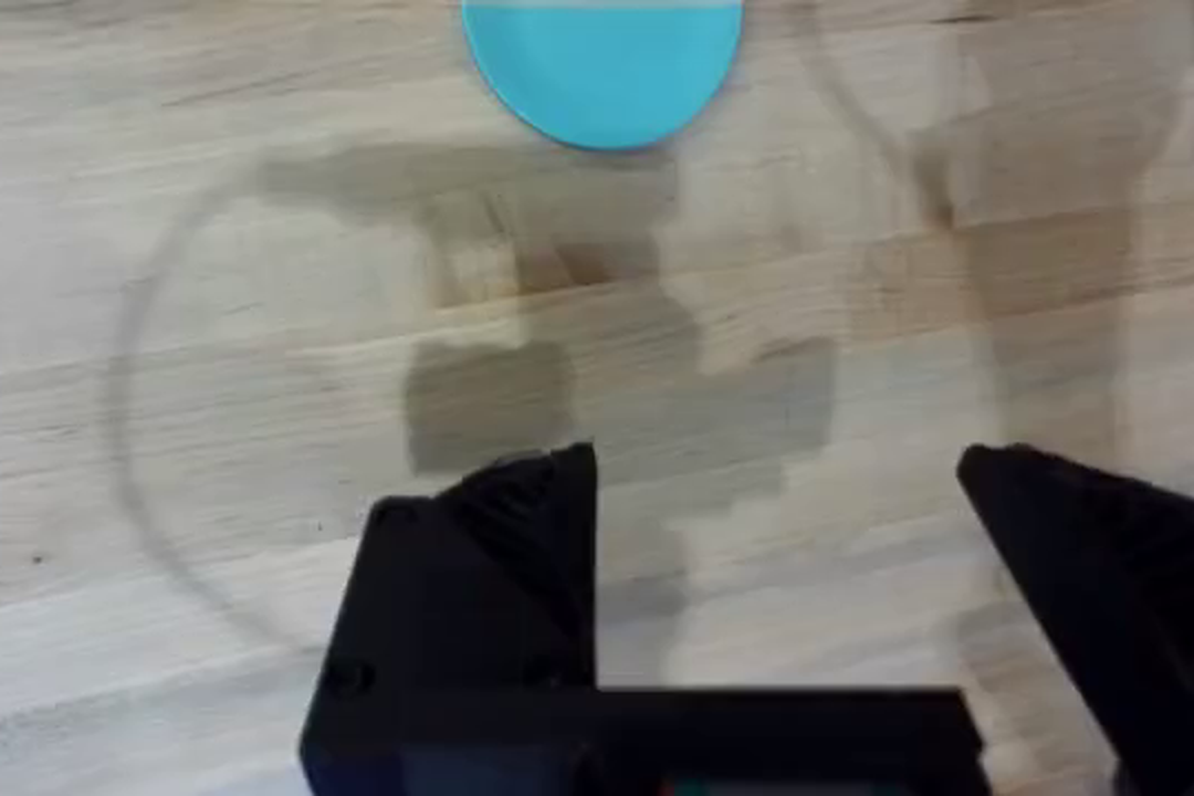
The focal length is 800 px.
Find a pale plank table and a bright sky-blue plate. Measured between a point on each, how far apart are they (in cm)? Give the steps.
Pale plank table: pixel (120, 222), depth ≈ 31.2 cm
Bright sky-blue plate: pixel (604, 69), depth ≈ 32.8 cm
Offset across the image ≈ 19.9 cm
Depth offset = 32.8 - 31.2 = 1.6 cm
Distance = sqrt(offset across the image^2 + depth offset^2) = sqrt(19.9^2 + 1.6^2) = 20.0 cm
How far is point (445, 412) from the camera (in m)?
0.347
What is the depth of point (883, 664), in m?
0.408
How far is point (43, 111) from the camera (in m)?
0.301
